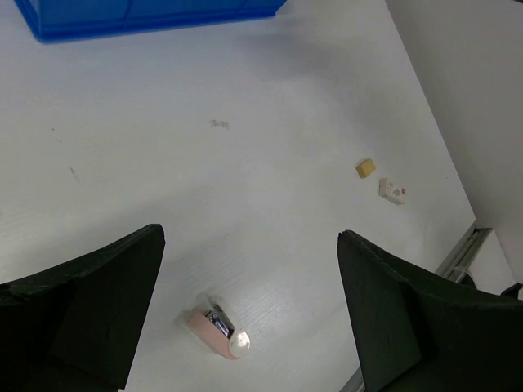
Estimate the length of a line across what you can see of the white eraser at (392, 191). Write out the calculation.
True size ≈ 5.4 cm
Endpoints: (378, 184), (404, 198)
Size in the image = √((404 − 378)² + (198 − 184)²) = 30 px
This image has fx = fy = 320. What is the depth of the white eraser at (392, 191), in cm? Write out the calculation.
Distance = focal length × true size / size in the image = 320 × 5.4 / 30 = 57.6 cm
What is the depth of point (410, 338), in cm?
7.7
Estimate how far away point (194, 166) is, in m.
0.370
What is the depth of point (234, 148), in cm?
40.5
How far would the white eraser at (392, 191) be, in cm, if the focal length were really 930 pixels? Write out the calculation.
Distance = focal length × true size / size in the image = 930 × 5.4 / 30 = 167.4 cm
